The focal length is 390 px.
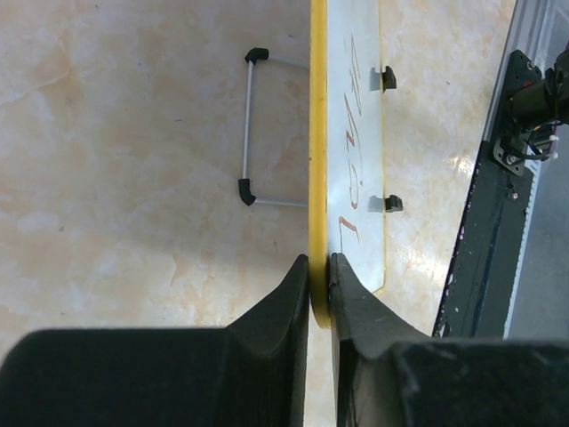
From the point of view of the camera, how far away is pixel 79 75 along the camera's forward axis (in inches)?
12.85

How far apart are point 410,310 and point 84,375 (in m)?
0.45

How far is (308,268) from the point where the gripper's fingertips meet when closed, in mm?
16

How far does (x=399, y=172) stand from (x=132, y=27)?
1.024 ft

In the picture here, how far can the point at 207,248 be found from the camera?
1.157 feet

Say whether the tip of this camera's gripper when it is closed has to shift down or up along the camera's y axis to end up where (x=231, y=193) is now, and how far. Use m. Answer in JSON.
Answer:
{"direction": "up", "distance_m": 0.038}

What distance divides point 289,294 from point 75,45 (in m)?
0.32

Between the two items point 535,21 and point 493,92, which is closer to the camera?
point 493,92

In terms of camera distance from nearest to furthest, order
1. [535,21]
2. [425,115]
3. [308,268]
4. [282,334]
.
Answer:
[282,334] → [308,268] → [425,115] → [535,21]

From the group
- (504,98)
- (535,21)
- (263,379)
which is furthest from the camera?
(535,21)

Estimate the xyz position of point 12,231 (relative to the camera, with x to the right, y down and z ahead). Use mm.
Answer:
(-198, 13, 298)

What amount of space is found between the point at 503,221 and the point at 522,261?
6.9cm

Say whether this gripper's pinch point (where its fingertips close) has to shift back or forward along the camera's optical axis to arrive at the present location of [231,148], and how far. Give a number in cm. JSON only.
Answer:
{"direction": "forward", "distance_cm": 22.3}

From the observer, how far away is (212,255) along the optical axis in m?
0.35

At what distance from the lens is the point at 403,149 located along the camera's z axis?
1.509ft

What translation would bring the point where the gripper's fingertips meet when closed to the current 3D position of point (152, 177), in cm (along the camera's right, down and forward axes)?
(-12.6, -5.0, 19.2)

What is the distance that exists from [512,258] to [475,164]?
14.7cm

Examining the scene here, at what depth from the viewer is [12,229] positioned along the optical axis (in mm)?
298

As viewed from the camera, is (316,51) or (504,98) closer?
(316,51)

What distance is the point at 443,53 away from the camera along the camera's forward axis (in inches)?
19.95

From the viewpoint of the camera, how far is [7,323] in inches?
11.48

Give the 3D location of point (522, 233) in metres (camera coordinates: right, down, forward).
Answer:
(0.351, 0.030, 0.533)

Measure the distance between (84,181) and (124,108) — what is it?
70 mm

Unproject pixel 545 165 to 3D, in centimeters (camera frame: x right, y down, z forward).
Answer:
(41.8, -7.8, 57.5)

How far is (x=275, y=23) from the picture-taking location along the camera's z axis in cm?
40.4

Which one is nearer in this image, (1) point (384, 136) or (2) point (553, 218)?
(1) point (384, 136)

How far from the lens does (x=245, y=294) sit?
36.3 cm
